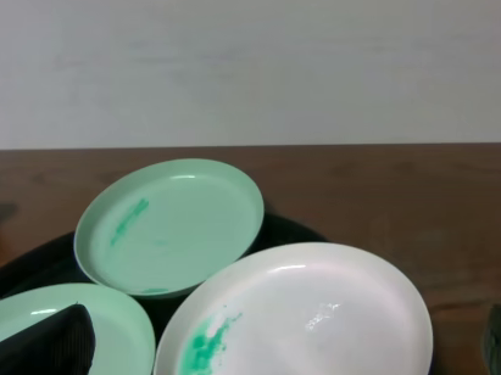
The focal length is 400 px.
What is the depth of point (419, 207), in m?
0.446
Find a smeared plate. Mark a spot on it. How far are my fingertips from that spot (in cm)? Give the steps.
Where the fingertips would meet: pixel (280, 339), depth ≈ 9.5 cm
Smeared plate: pixel (170, 225), depth ≈ 40.0 cm
Forward = object depth − fingertip depth = 40.0 − 9.5 = 30.5 cm
Right of the fingertips ≈ -11.3 cm
Down from the fingertips ≈ -0.3 cm
Distance = √(forward² + right² + down²) = √(30.5² + (-11.3)² + (-0.3)²) = 32.5 cm
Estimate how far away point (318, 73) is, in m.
0.557
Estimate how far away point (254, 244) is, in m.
0.363
